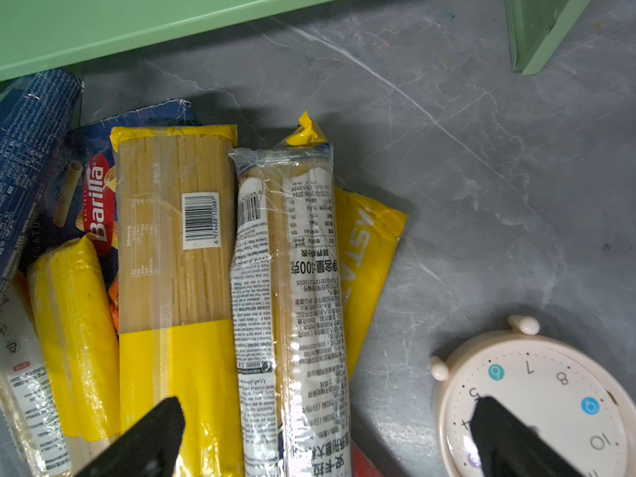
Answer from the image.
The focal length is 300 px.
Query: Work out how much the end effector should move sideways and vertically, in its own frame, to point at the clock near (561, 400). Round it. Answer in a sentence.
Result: To line the gripper up with the clock near (561, 400) in its own frame, it should move 16 centimeters to the right and 9 centimeters down.
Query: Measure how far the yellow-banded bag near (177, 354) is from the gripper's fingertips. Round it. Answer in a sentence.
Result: Distance is 13 centimeters.
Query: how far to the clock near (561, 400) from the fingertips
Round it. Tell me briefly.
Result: My estimate: 20 centimeters.
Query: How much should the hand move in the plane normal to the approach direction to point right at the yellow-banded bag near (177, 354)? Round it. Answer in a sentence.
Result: Shift 9 centimeters to the left and 5 centimeters down.
